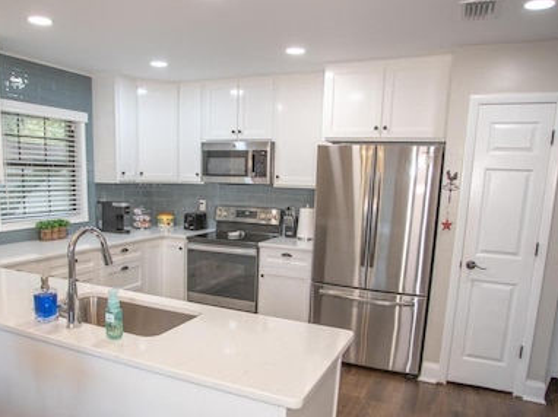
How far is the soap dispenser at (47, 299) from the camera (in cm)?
177.0
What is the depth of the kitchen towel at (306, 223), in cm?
421.5
